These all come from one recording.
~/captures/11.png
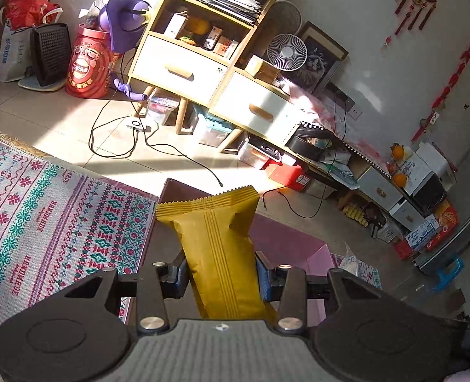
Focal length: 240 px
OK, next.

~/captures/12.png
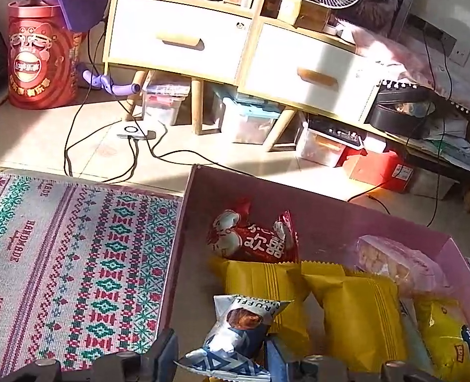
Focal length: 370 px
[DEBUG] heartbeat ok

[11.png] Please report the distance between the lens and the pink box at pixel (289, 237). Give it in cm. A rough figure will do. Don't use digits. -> thirty-one centimetres
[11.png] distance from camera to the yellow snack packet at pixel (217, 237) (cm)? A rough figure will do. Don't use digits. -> thirteen centimetres
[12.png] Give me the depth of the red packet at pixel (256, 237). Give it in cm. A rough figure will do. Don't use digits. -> twenty-four centimetres
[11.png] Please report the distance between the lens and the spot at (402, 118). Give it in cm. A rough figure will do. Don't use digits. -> one hundred twenty-five centimetres
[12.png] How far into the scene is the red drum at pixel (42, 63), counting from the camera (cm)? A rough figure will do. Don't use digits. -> ninety-six centimetres
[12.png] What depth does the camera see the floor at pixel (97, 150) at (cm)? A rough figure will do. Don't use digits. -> ninety-two centimetres
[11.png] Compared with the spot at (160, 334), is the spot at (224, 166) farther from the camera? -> yes
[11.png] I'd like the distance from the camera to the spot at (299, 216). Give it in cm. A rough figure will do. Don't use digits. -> one hundred nine centimetres
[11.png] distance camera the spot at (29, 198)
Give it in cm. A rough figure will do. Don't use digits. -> seventeen centimetres
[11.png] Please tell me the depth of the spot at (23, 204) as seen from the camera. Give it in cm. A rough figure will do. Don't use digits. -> sixteen centimetres
